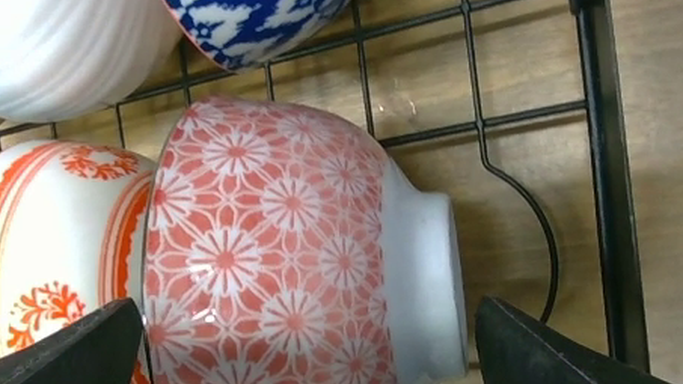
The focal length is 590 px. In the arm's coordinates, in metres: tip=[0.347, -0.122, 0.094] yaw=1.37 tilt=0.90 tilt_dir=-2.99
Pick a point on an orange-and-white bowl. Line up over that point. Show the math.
Orange-and-white bowl: pixel (41, 244)
Spot straight below the gripper: (304, 311)
Offset right in the picture ≈ -0.061 m
Offset up in the picture ≈ 0.017 m
Picture right, in the arm's axes = (cos(yaw), sin(yaw)) = (cos(1.37), sin(1.37)) = (0.199, 0.980)
Picture up, in the arm's axes = (-sin(yaw), cos(yaw)) = (-0.980, 0.199)
Move = offset right × picture right + offset up × picture up = -0.061 × (0.199, 0.980) + 0.017 × (-0.980, 0.199) = (-0.029, -0.056) m
Target = tip + move = (0.347, -0.122) + (-0.029, -0.056) = (0.318, -0.178) m
Distance to move = √((-0.029)² + (-0.056)²) = 0.063 m
Lined up before the move (within 0.02 m)? 0.063 ≥ 0.02, so no
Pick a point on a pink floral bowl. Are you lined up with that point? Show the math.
Pink floral bowl: pixel (305, 301)
Spot straight below the gripper: (304, 311)
Offset right in the picture ≈ 0.015 m
Offset up in the picture ≈ 0.008 m
Picture right, in the arm's axes = (cos(yaw), sin(yaw)) = (cos(1.37), sin(1.37)) = (0.199, 0.980)
Picture up, in the arm's axes = (-sin(yaw), cos(yaw)) = (-0.980, 0.199)
Move = offset right × picture right + offset up × picture up = 0.015 × (0.199, 0.980) + 0.008 × (-0.980, 0.199) = (-0.005, 0.016) m
Target = tip + move = (0.347, -0.122) + (-0.005, 0.016) = (0.342, -0.106) m
Distance to move = √((-0.005)² + 0.016²) = 0.017 m
Lined up (within 0.02 m)? 0.017 < 0.02, so yes
